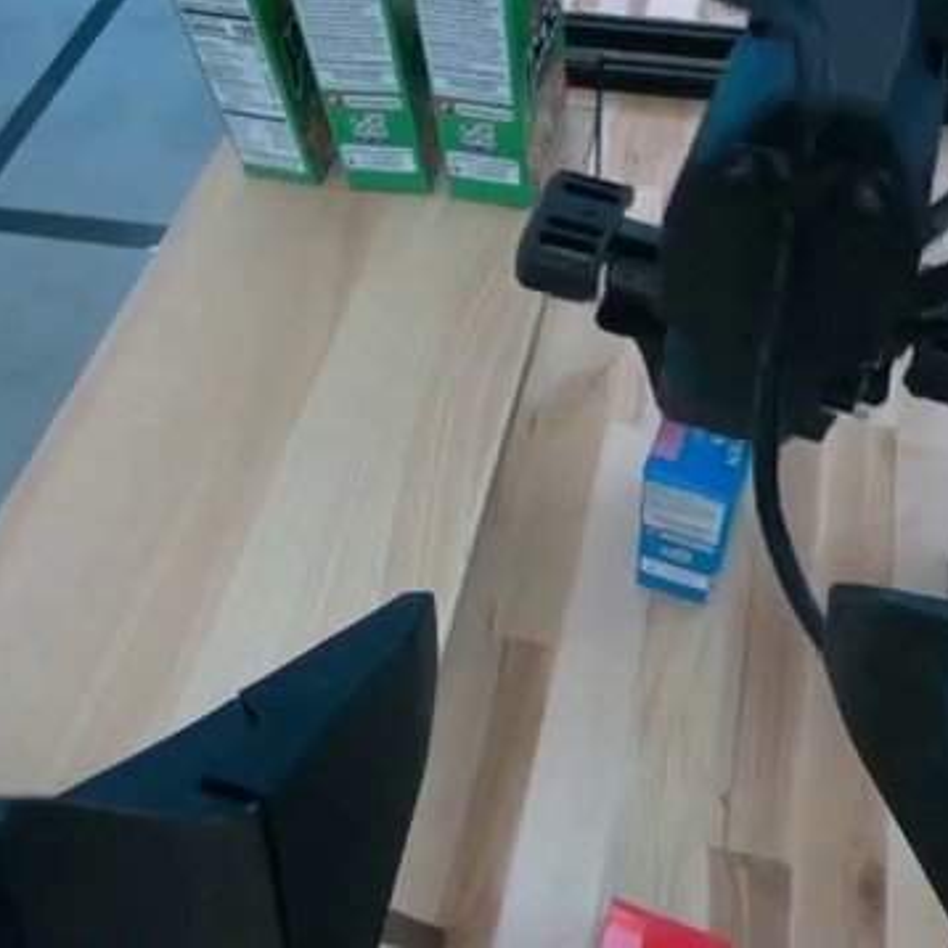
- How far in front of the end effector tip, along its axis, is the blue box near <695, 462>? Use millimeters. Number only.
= 265
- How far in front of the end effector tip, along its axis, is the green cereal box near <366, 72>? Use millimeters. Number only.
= 317
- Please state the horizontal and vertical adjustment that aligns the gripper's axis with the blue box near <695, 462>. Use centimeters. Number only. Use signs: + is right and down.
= [+5.4, +6.7]
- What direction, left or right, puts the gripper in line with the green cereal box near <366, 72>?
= left
